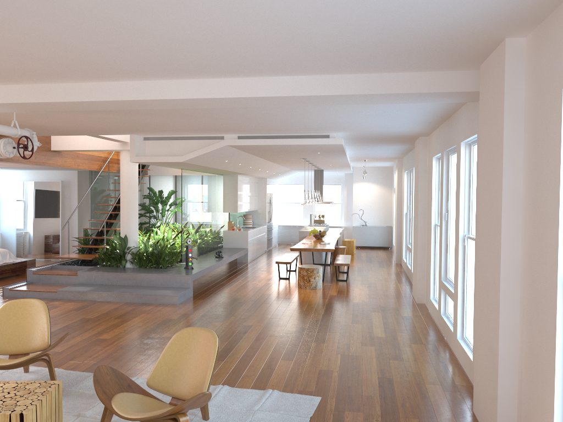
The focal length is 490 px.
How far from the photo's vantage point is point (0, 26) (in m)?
3.05

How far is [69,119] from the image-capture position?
20.6 ft

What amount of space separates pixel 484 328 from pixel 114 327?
15.3 ft

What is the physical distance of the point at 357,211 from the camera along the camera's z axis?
16613 millimetres

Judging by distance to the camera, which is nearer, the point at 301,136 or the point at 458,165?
the point at 458,165

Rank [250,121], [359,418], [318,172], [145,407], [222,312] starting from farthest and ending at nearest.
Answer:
[318,172] > [222,312] > [250,121] > [359,418] > [145,407]

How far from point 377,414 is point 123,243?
21.0ft

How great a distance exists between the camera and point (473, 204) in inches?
202

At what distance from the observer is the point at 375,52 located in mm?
3550

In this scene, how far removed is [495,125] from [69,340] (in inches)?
203

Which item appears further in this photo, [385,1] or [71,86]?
[71,86]

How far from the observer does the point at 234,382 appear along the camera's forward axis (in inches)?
179

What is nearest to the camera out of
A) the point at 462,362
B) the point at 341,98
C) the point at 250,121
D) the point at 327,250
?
the point at 341,98

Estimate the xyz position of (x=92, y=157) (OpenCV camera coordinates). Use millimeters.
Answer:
(-4174, -1181, 10743)

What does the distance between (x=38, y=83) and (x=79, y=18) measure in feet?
6.71

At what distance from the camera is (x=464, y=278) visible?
5256 millimetres

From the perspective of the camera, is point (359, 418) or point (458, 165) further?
point (458, 165)

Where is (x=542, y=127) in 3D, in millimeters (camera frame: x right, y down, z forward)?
(1544, -493, 2885)

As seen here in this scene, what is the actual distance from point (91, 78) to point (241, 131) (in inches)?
122

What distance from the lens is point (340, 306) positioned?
7.71 m

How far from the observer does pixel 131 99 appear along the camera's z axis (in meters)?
4.52

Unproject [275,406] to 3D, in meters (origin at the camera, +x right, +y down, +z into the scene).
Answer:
(-0.05, 1.62, 4.04)

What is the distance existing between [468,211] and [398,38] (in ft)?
8.55
